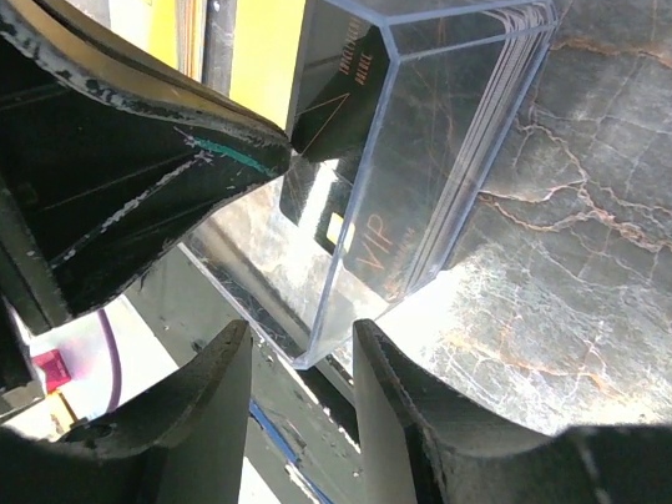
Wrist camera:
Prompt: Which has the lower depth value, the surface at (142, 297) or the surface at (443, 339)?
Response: the surface at (443, 339)

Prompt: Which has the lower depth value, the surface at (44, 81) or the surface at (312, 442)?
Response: the surface at (44, 81)

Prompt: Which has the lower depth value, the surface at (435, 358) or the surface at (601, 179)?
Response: the surface at (601, 179)

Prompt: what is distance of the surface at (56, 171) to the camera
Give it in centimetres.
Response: 11.3 cm

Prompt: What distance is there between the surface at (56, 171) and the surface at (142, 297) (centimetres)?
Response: 28.6 cm

